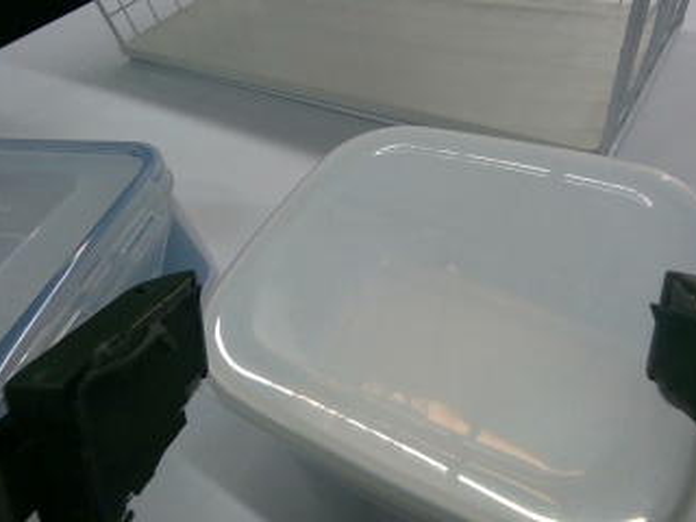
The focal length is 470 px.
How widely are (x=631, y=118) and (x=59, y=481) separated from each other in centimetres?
27.7

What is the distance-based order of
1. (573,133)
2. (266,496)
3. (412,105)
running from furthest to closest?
1. (412,105)
2. (573,133)
3. (266,496)

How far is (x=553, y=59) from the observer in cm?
26.4

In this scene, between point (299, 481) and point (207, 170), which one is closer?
point (299, 481)

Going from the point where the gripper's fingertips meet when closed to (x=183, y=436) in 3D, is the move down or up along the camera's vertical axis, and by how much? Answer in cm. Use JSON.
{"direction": "down", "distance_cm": 6.1}

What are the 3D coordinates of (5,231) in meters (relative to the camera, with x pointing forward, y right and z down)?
(0.171, -0.117, -0.010)

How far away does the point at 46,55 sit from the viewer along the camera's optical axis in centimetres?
46.1

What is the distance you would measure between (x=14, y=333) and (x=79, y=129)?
0.877 feet

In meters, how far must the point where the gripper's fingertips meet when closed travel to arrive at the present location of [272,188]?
0.175

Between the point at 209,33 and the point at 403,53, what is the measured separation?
6.87 inches

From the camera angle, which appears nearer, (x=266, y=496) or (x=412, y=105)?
(x=266, y=496)

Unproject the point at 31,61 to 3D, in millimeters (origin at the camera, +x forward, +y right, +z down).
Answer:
(458, -291, -184)

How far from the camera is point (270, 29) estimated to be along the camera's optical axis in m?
0.370

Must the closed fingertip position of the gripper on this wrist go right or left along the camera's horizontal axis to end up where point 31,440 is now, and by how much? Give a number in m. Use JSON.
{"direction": "left", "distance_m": 0.056}

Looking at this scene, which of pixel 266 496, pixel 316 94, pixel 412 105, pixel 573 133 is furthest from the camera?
pixel 316 94

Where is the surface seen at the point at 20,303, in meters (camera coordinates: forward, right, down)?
(0.148, -0.097, 0.013)

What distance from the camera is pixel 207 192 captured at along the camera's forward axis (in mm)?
280

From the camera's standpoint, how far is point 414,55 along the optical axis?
300 millimetres

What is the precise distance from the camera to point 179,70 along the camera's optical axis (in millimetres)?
384

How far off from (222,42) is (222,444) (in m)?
0.309

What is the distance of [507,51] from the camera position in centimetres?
28.1

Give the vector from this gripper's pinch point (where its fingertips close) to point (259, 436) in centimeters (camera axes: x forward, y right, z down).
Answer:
(6.8, -5.0, 5.9)

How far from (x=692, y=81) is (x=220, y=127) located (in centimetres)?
28.6

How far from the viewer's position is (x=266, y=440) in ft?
0.582

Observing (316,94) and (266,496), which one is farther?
(316,94)

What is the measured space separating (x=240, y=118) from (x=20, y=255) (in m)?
0.190

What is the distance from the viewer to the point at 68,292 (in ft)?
0.486
